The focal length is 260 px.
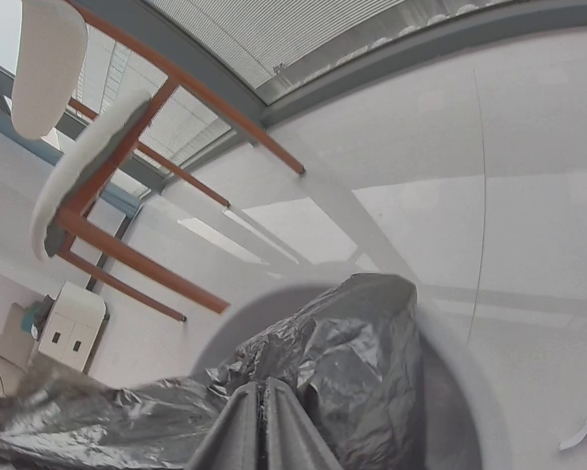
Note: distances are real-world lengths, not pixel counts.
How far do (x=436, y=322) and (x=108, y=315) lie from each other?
200.8 centimetres

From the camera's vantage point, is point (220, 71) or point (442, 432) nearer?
point (442, 432)

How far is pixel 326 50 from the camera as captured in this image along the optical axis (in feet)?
2.285

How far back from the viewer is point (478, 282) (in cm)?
27.1

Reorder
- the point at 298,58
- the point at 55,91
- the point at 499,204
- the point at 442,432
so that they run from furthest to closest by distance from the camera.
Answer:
the point at 298,58
the point at 55,91
the point at 499,204
the point at 442,432

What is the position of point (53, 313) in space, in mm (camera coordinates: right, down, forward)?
(-1505, 482, 1176)

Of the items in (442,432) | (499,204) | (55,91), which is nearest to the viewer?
(442,432)

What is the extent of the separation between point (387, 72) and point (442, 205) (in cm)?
47.5

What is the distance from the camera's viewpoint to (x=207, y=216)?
976 mm

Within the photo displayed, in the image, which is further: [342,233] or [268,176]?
[268,176]

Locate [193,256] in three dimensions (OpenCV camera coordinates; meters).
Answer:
(-0.352, 0.075, 0.871)

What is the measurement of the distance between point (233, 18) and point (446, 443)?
1.044 m

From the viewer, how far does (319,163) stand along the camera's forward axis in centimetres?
63.4

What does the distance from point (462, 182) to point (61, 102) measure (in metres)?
0.875

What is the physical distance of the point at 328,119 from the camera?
716mm

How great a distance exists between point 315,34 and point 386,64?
232 millimetres

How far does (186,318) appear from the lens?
723 millimetres

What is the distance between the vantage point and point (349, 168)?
54.9 cm

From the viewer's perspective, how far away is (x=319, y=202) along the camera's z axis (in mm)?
556

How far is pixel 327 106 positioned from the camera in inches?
30.14

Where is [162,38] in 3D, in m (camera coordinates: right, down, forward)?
(-0.434, -0.699, 0.711)

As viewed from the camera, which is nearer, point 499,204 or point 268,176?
point 499,204

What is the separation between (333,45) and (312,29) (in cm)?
7.7
